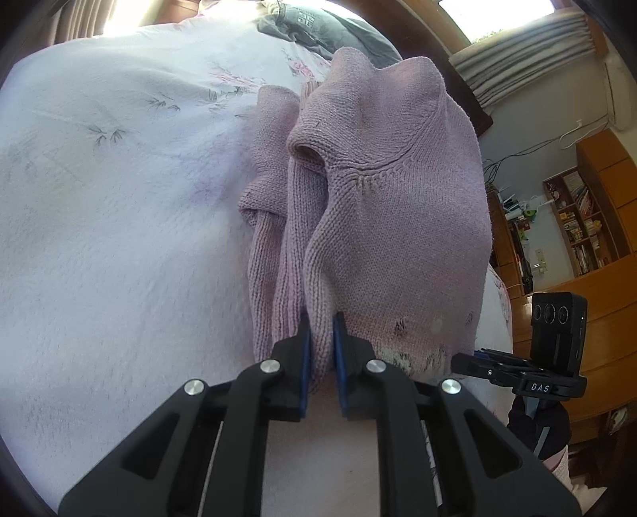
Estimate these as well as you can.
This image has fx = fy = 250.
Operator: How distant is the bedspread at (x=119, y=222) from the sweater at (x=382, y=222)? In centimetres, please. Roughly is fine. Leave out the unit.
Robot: 16
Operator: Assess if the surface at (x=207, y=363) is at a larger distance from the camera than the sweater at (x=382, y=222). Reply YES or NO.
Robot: NO.
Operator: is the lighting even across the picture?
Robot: no, the window areas at the top are blown out while some edges and corners are quite dark.
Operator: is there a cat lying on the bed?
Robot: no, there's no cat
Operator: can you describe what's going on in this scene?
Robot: a black two-fingered gripper is reaching toward a pink knitted sweater on a bed with a pale floral cover. another black gripper-like device is off to the right, and wooden furniture with filled shelves stands in the background.
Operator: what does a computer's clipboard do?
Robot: it temporarily holds whatever you copy or cut so you can paste it somewhere else.
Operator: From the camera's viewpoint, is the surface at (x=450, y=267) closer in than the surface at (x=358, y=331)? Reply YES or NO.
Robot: NO.
